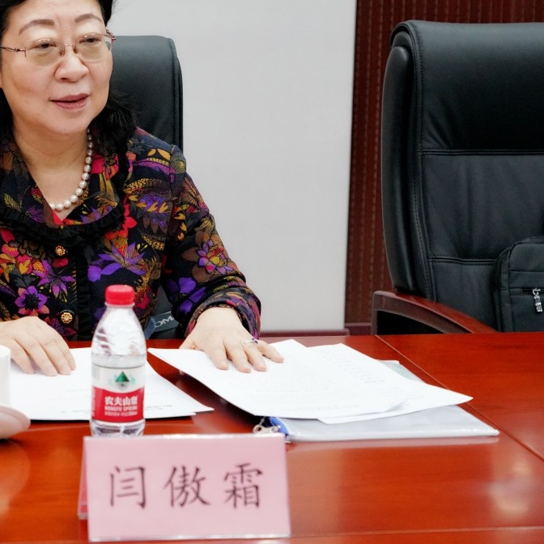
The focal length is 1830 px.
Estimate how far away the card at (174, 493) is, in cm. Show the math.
Edge pixels: (85, 488), (288, 486)
Physical span ≈ 19.6 cm
Apparent span = √((288 - 85)² + (488 - 486)²) = 203 px
Depth = focal length · physical span / apparent span = 1830 · 19.6 / 203 = 176.7 cm
